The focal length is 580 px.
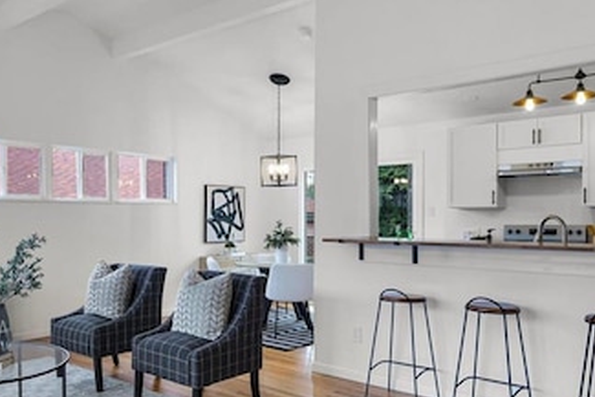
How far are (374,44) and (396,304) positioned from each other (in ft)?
6.40

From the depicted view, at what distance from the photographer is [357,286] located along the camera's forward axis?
4.62m

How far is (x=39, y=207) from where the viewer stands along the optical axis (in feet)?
19.2

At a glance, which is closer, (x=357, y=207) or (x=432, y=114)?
(x=357, y=207)

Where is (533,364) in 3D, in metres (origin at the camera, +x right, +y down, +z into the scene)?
(1.46, 1.06, 3.87)

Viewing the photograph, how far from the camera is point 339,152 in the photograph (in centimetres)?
474

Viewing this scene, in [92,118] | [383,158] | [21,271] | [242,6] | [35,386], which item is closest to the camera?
[21,271]

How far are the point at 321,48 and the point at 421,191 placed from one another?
327cm

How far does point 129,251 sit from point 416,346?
3.84 m

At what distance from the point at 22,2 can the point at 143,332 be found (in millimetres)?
3112

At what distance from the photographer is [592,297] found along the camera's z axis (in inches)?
146

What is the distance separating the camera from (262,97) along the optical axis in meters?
7.96

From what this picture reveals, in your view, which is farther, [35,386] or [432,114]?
[432,114]

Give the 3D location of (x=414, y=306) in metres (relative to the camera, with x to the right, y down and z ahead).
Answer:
(0.83, 0.80, 4.37)

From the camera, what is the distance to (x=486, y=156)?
22.6 ft

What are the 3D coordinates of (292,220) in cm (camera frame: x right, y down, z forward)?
(-12, 35, 906)

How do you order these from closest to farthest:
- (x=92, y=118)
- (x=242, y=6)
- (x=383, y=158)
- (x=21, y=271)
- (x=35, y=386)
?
(x=21, y=271) → (x=35, y=386) → (x=242, y=6) → (x=92, y=118) → (x=383, y=158)

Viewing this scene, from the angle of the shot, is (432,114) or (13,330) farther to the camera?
(432,114)

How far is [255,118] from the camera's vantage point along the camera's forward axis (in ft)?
28.1

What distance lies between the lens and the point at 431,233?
752 cm

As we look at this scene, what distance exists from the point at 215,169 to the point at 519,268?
4.96 metres

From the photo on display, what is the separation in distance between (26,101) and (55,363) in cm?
364

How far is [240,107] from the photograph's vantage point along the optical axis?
821 centimetres
